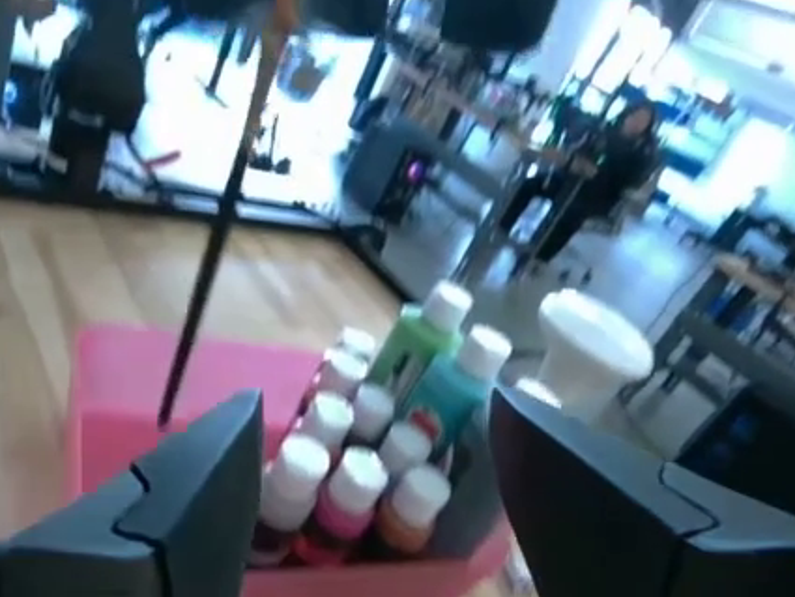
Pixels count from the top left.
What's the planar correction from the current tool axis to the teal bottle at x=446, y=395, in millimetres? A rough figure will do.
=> 57 mm right, 118 mm down
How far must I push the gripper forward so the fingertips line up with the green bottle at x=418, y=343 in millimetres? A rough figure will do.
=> Roughly 274 mm
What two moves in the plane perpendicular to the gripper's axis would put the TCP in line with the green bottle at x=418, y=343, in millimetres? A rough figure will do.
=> 45 mm right, 102 mm down
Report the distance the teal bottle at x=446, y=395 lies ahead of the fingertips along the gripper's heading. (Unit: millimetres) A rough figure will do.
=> Roughly 232 mm
